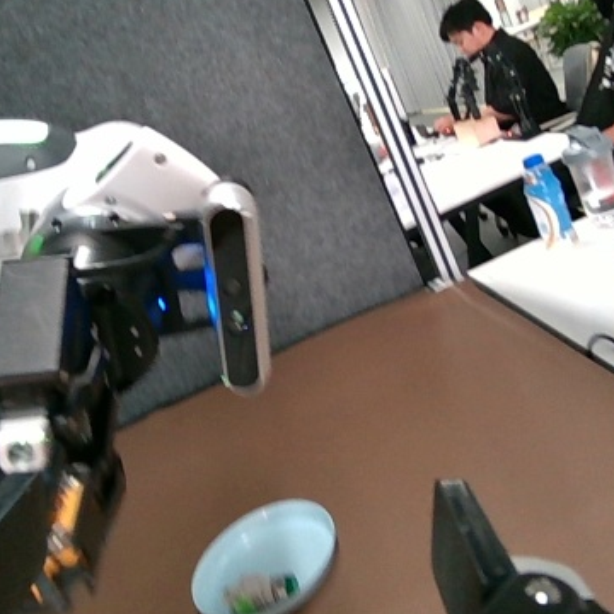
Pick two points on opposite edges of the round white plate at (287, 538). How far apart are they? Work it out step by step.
Real span ≈ 18.2 cm
Edge pixels: (202, 613), (330, 516)
Span in the image = sqrt((330 - 202)^2 + (613 - 516)^2) = 161 px
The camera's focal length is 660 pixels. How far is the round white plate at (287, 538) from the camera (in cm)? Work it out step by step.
Depth = focal length * real span / span in the image = 660 * 18.2 / 161 = 74.6 cm
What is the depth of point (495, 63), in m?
2.727
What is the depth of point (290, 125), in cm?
139.5
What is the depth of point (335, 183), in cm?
142.1
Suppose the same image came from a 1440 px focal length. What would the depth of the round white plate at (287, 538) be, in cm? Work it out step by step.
Depth = focal length * real span / span in the image = 1440 * 18.2 / 161 = 162.8 cm
